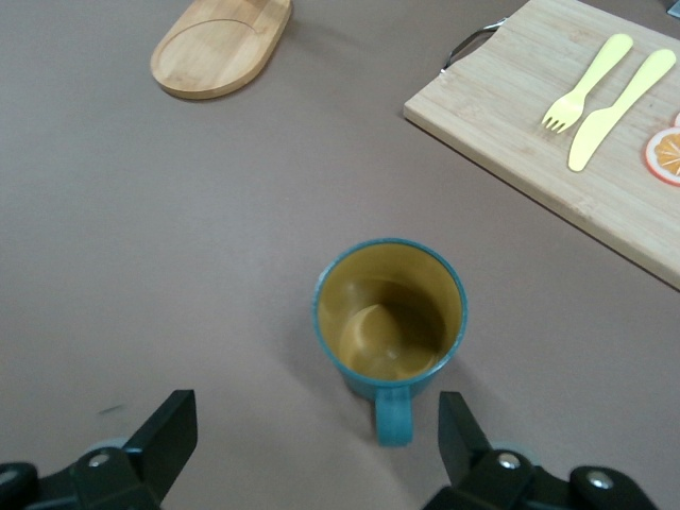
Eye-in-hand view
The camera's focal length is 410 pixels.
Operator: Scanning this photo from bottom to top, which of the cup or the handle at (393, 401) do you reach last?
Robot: the cup
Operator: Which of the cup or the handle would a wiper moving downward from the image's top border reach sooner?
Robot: the cup
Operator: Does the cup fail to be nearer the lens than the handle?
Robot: yes
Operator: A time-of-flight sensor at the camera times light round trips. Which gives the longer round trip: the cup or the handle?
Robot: the cup
